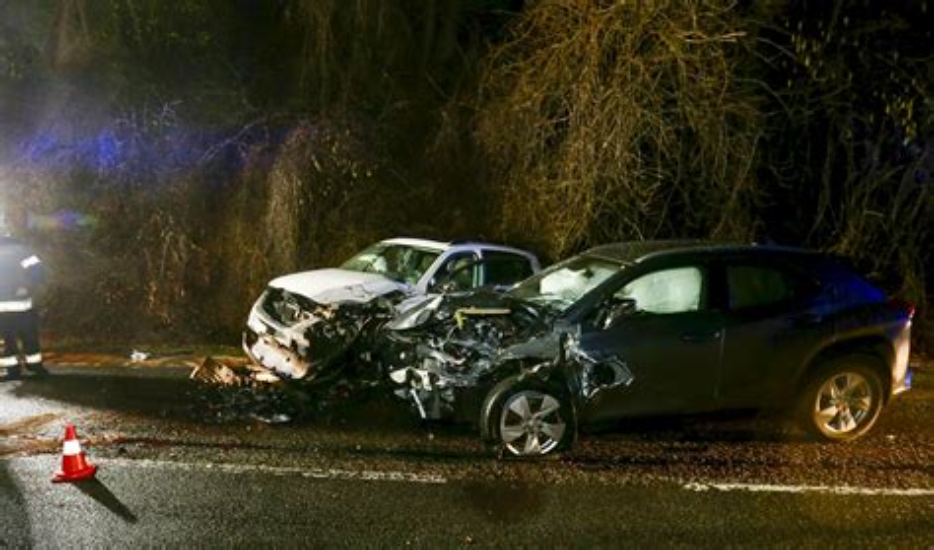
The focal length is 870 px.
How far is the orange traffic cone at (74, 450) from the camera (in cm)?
550.0
